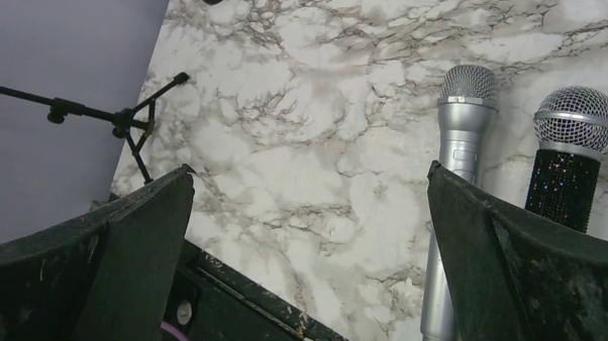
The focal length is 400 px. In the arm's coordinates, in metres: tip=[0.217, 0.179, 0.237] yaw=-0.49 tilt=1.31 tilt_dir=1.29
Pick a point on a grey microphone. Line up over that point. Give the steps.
Grey microphone: at (468, 107)
Where the gripper would land: (492, 225)
Gap right in the image ~ 0.008 m (measured in the arm's xy plane; from this camera angle, the point appears left of the landing spot)
Gap up in the image ~ 0.085 m
Image right, in the arm's axes = (cos(yaw), sin(yaw)) = (cos(-0.49), sin(-0.49)) = (0.882, -0.471)
Image up, in the arm's axes = (-sin(yaw), cos(yaw)) = (0.471, 0.882)
Move = gap right * image right + gap up * image up = 0.008 * (0.882, -0.471) + 0.085 * (0.471, 0.882) = (0.047, 0.071) m
Target = tip + move = (0.217, 0.179) + (0.047, 0.071) = (0.264, 0.250) m
Length of the move = sqrt(0.047**2 + 0.071**2) = 0.085 m
Already lined up (within 0.02 m)? 0.085 >= 0.02, so no
